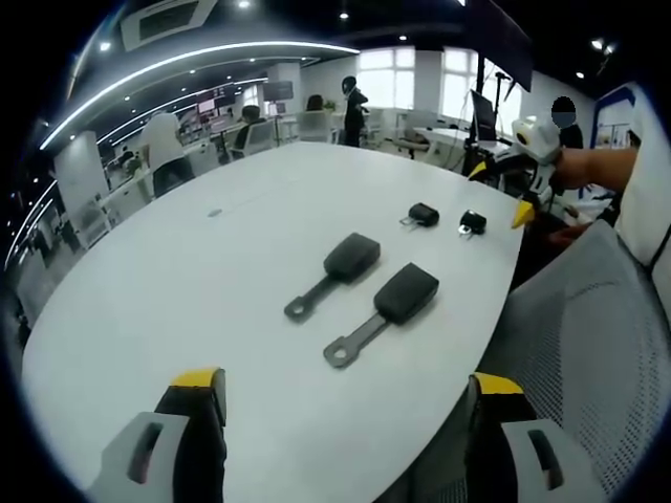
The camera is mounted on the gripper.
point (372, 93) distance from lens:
3525 millimeters
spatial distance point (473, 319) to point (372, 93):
4886 millimeters
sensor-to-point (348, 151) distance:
784 millimeters
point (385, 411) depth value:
170 millimeters
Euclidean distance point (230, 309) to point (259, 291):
46 millimeters
